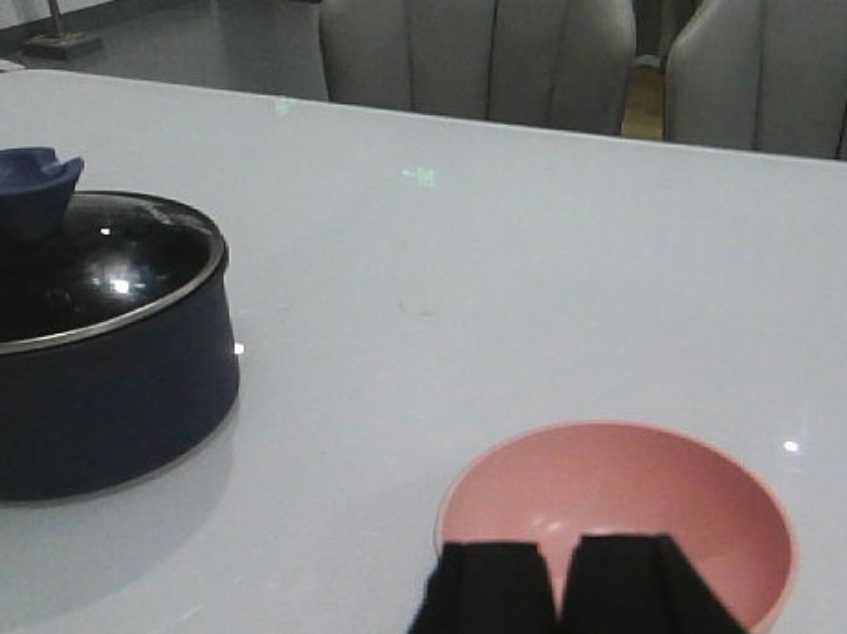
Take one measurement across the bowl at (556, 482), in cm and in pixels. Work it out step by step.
Actual size ≈ 13.2 cm
Edge pixels: (452, 487), (794, 547)
Size in the image = √((794 − 452)² + (547 − 487)²) = 347 px
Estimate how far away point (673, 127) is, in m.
1.201
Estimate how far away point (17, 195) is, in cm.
41.1
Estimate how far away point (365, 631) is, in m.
0.369
